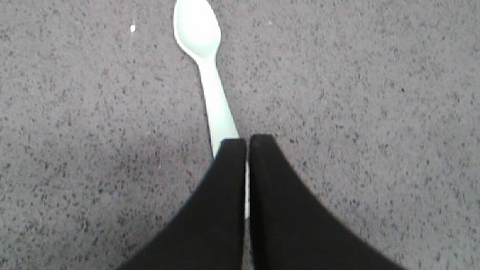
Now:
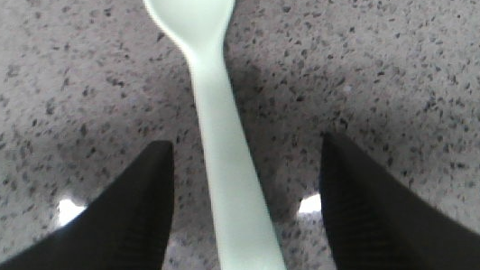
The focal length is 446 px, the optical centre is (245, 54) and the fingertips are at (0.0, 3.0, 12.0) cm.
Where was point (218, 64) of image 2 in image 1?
[213, 66]
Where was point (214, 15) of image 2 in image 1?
[210, 45]
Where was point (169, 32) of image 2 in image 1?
[188, 51]
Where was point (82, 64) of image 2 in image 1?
[142, 69]
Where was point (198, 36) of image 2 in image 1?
[202, 53]
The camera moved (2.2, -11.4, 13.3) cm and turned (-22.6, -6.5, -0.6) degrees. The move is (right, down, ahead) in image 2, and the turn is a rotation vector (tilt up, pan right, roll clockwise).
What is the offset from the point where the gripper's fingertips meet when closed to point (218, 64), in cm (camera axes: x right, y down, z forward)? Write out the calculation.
In image 1: (213, 66)
Lens distortion: small
Corrected for the turn = (213, 66) rotated by (22.6, 6.5, 0.6) degrees = (265, -118)
Shift in y = -118 − 64 = -182 px
Pixels from centre = -118 − 54 = -172 px
Depth = (focal length × move down − pixels from centre × move ahead) ÷ shift = (446 × (-11.4) − (-172) × 13.3) ÷ (-182) = (-5084.4 − (-2287.6)) ÷ (-182) = -2796.8 ÷ (-182) = 15.4 cm
Right of the camera = (x − centre x) × depth ÷ focal length = (218 − 245) × 15.4 ÷ 446 = -0.9 cm
Down from the camera = (y − centre y) × depth ÷ focal length = (64 − 54) × 15.4 ÷ 446 = 0.3 cm
Offset = (right, down, depth) − fingertips = (-0.9, 0.3, 15.4) − (0.0, 3.0, 12.0) = (-0.9, -2.7, 3.4) cm
Between the fingers? no
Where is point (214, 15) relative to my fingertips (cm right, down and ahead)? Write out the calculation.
In image 1: (210, 45)
Lens distortion: small
Corrected for the turn = (210, 45) rotated by (22.6, 6.5, 0.6) degrees = (262, -142)
Shift in y = -142 − 15 = -157 px
Pixels from centre = -142 − 54 = -196 px
Depth = (focal length × move down − pixels from centre × move ahead) ÷ shift = (446 × (-11.4) − (-196) × 13.3) ÷ (-157) = (-5084.4 − (-2606.8)) ÷ (-157) = -2477.6 ÷ (-157) = 15.8 cm
Right of the camera = (x − centre x) × depth ÷ focal length = (214 − 245) × 15.8 ÷ 446 = -1.1 cm
Down from the camera = (y − centre y) × depth ÷ focal length = (15 − 54) × 15.8 ÷ 446 = -1.4 cm
Offset = (right, down, depth) − fingertips = (-1.1, -1.4, 15.8) − (0.0, 3.0, 12.0) = (-1.1, -4.4, 3.8) cm
Between the fingers? no
